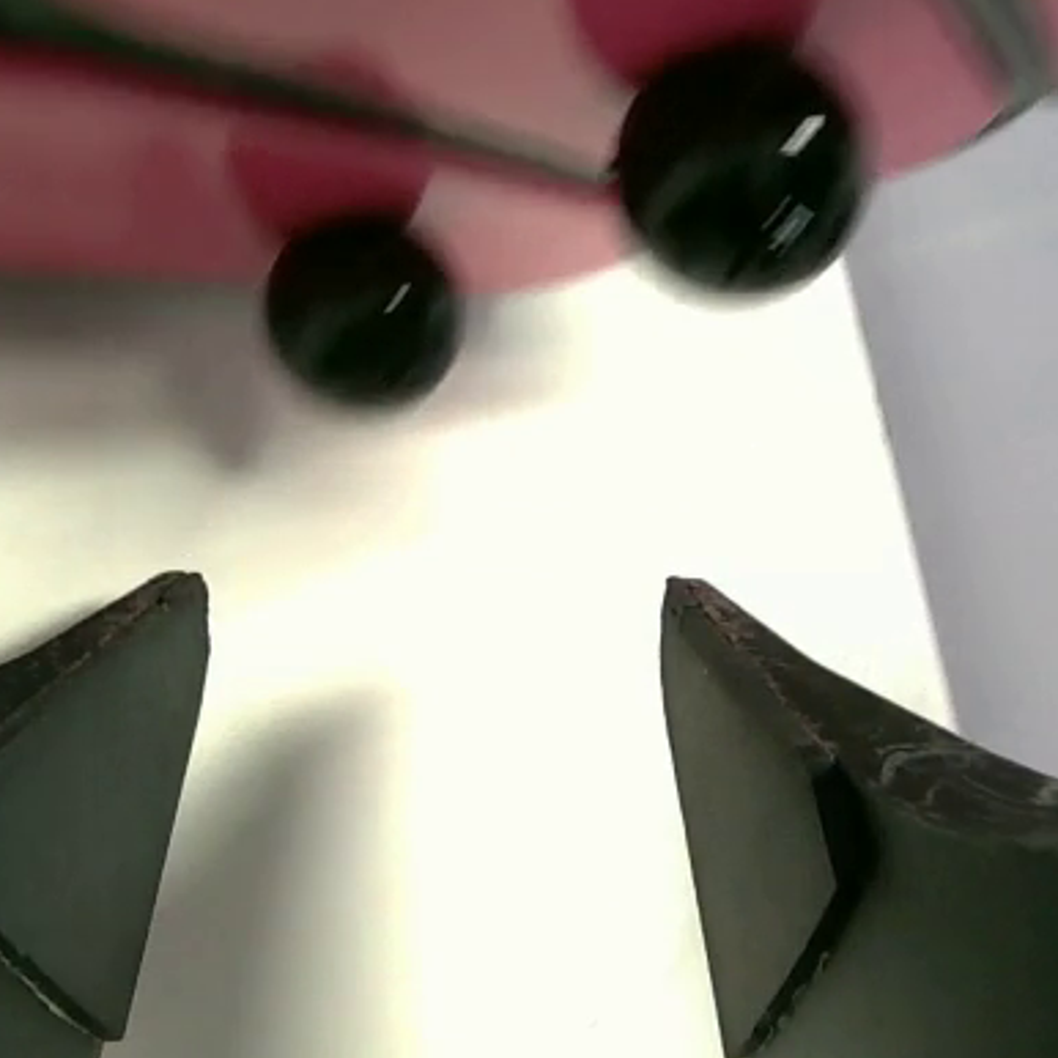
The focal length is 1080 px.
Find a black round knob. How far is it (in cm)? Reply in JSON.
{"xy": [741, 179], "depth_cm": 11.8}
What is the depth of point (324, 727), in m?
0.185
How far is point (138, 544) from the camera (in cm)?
16.0
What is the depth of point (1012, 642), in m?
0.586
